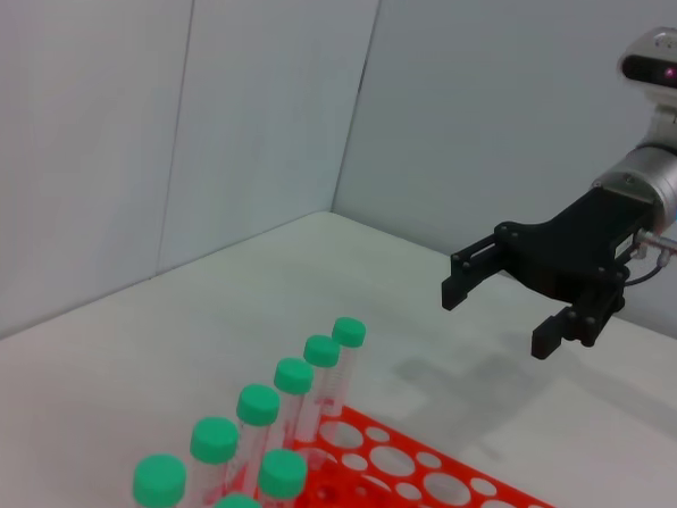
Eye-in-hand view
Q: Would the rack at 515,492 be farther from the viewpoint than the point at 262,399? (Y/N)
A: Y.
